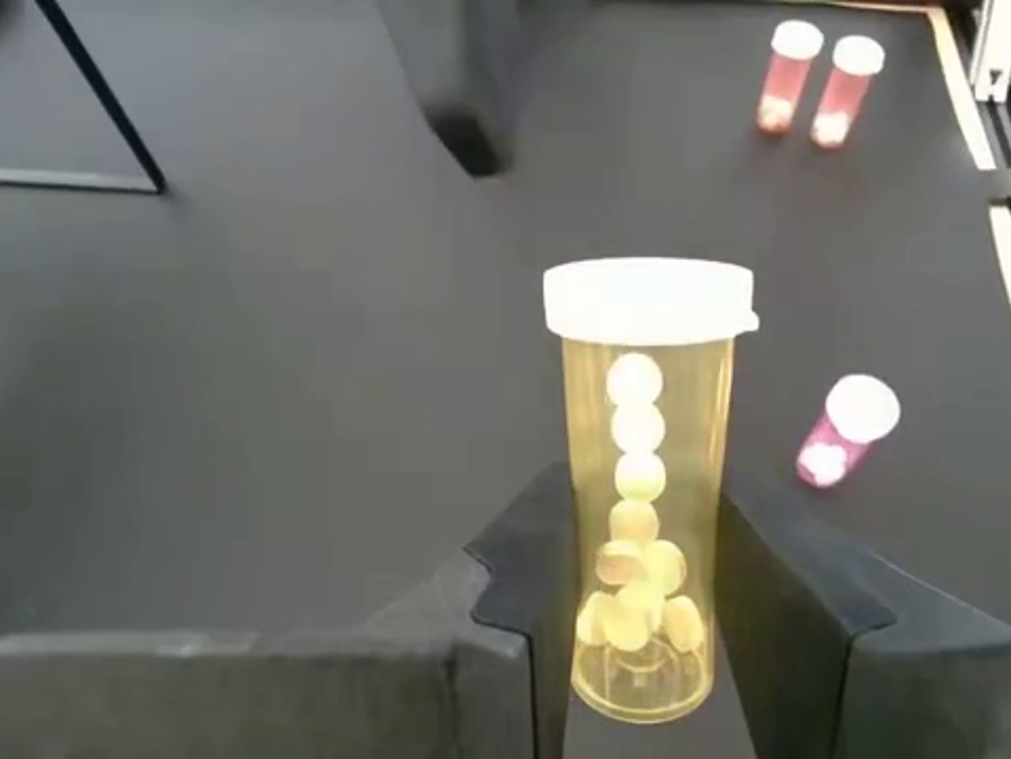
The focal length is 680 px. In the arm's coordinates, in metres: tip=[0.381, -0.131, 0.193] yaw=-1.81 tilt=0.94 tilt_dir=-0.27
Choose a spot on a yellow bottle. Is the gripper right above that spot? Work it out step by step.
Yellow bottle: at (637, 536)
Spot straight below the gripper: (637, 504)
Error right in the picture ≈ -0.003 m
Error up in the picture ≈ -0.010 m
Picture right, in the arm's axes = (cos(yaw), sin(yaw)) = (cos(-1.81), sin(-1.81)) = (-0.237, -0.972)
Picture up, in the arm's axes = (-sin(yaw), cos(yaw)) = (0.972, -0.237)
Move = error right × picture right + error up × picture up = -0.003 × (-0.237, -0.972) + (-0.010) × (0.972, -0.237) = (-0.009, 0.005) m
Goal = tip + move = (0.381, -0.131) + (-0.009, 0.005) = (0.372, -0.126) m
Length of the move = √((-0.009)² + 0.005²) = 0.010 m
Lined up (within 0.02 m)? 0.010 < 0.02, so yes
